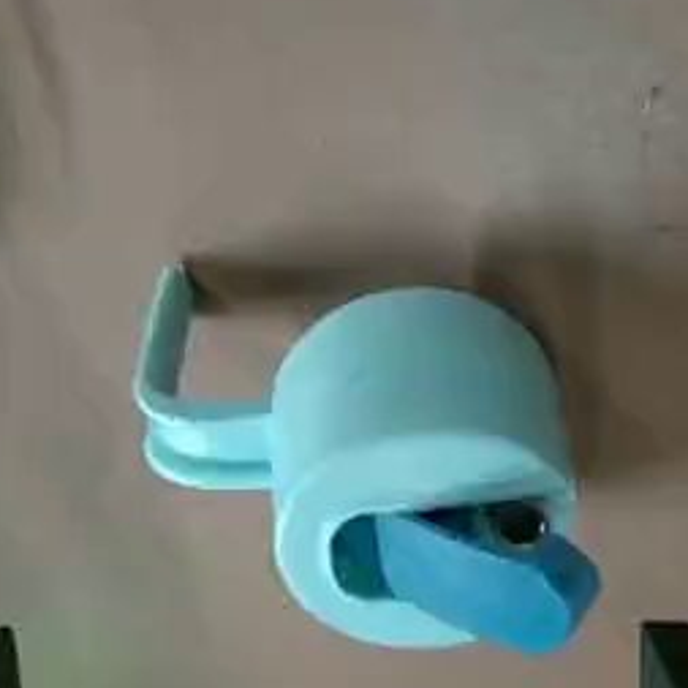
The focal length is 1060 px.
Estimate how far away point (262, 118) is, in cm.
26.8
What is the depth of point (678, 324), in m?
0.213
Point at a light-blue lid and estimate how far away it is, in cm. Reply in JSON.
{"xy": [409, 469], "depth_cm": 19.3}
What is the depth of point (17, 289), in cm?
38.0
